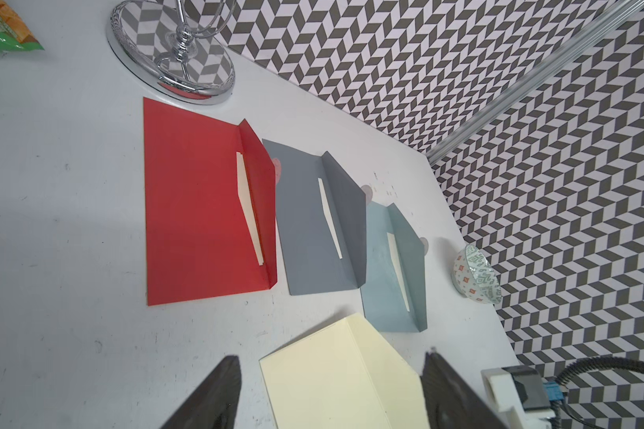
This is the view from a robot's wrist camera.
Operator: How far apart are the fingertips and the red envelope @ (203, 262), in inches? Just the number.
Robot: 8.2
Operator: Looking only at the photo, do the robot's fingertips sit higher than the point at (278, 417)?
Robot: yes
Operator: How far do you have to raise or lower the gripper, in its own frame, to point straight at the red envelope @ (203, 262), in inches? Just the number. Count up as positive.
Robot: -3.0
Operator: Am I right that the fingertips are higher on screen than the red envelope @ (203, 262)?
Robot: no
